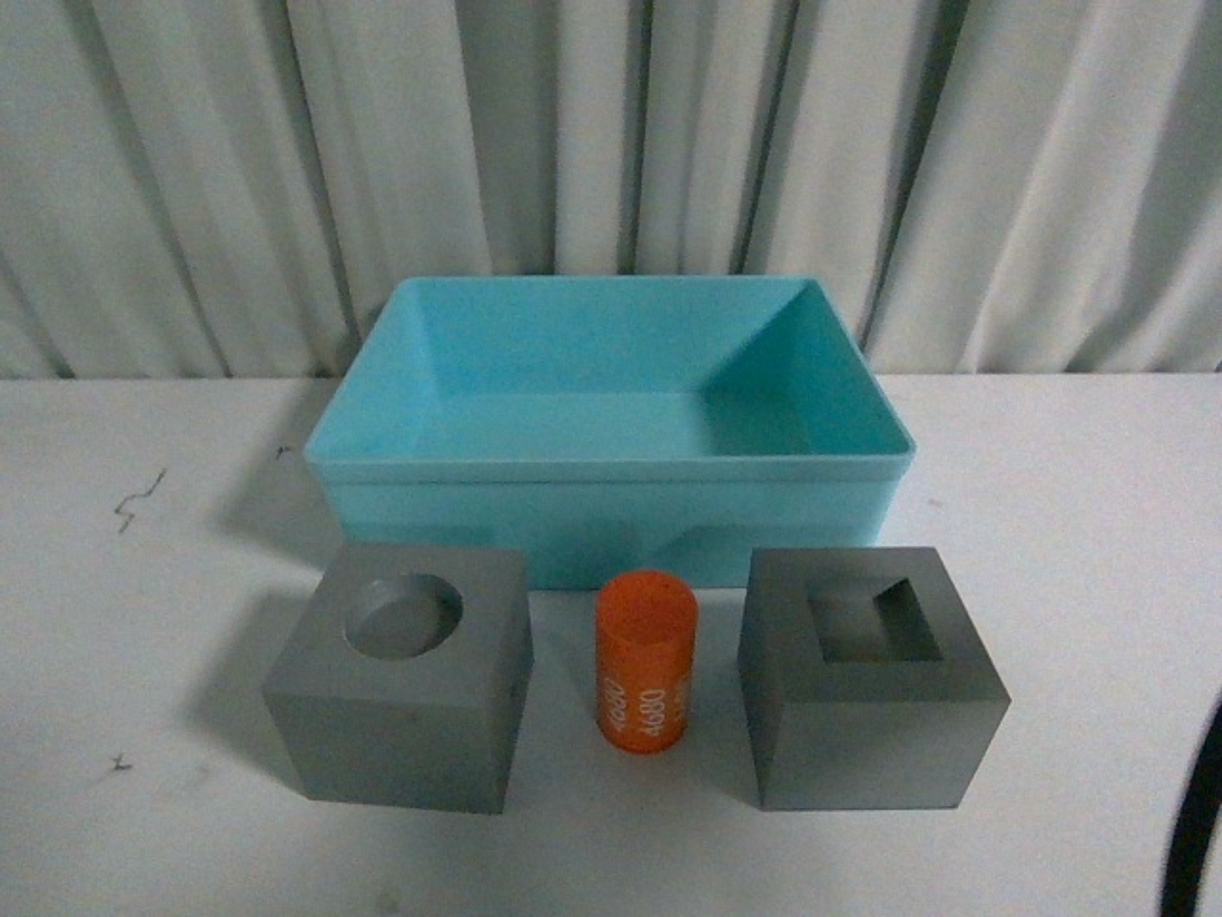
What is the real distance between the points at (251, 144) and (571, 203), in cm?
23.8
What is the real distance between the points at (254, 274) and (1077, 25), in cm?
60.1
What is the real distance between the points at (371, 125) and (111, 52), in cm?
15.5
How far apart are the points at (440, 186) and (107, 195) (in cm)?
23.4
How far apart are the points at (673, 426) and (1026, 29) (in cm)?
34.0
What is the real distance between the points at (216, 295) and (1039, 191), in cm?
63.5
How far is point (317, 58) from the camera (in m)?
0.483
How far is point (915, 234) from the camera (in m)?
0.573
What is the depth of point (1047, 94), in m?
0.518
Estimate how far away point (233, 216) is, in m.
0.556
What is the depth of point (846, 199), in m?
0.563
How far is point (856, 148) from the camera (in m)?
0.542
